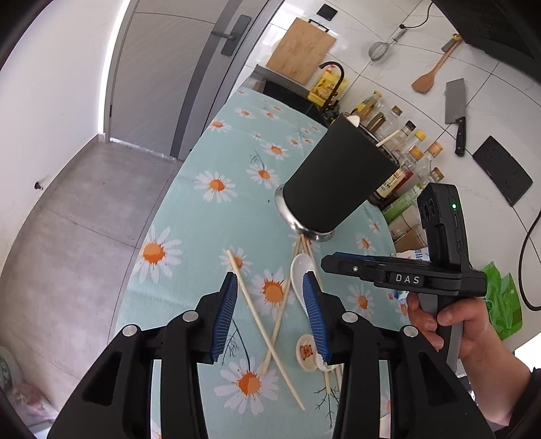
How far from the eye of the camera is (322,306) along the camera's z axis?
0.09 meters

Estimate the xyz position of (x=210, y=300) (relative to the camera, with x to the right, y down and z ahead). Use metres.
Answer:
(-0.029, 0.035, 0.092)

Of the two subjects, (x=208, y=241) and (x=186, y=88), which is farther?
(x=186, y=88)

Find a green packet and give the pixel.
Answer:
(504, 304)

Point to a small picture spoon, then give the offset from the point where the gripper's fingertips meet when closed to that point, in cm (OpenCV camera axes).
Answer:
(306, 351), offset (3.8, 10.2, 6.5)

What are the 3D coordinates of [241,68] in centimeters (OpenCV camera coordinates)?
(-17.7, -91.4, 94.7)

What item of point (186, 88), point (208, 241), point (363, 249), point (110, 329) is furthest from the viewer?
point (186, 88)

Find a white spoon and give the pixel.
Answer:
(301, 270)

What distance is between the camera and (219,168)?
305mm

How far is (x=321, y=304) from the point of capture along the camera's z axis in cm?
9.1

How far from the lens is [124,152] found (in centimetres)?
127.3

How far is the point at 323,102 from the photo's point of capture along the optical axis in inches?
39.82

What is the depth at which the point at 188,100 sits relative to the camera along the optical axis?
1.09 meters

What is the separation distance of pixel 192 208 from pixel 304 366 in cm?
22.3

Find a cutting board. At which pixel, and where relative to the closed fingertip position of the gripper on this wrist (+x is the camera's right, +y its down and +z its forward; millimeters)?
(301, 51), offset (161, -986, 701)

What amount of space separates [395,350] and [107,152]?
185.1cm

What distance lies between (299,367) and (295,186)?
0.24 meters

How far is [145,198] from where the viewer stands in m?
1.18

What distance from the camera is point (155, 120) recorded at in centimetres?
117.5

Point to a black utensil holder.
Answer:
(335, 182)

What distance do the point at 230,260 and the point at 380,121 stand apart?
64.8 centimetres

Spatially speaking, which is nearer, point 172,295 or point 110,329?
point 172,295
